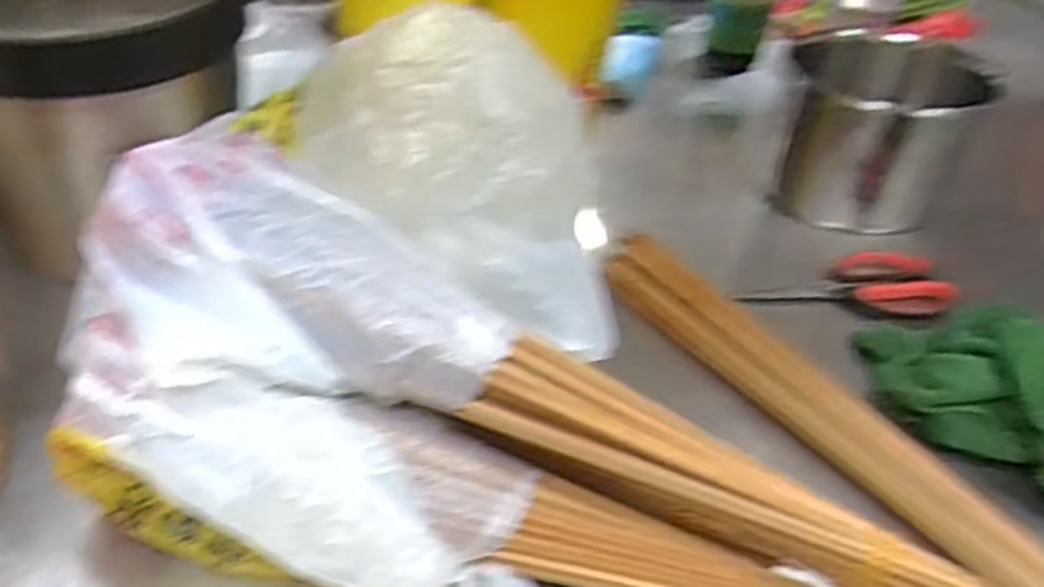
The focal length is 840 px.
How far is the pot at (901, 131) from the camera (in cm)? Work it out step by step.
Edge pixels: (798, 98), (999, 98)
True span ≈ 15.9 cm
Apparent span = 999 - 798 = 201 px
Distance = focal length × true span / apparent span = 840 × 15.9 / 201 = 66.4 cm
